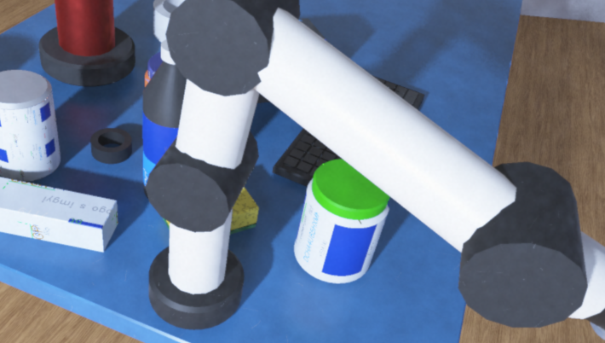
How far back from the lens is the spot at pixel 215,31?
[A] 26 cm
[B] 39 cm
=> B
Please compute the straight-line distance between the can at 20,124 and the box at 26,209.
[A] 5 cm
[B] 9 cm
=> B
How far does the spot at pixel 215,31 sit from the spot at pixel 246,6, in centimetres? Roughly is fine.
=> 3 cm.
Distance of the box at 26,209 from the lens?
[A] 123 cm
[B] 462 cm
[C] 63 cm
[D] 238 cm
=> C
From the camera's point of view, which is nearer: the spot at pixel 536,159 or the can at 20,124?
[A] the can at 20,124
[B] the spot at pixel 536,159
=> A
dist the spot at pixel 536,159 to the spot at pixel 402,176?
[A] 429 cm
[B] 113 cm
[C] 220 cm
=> C
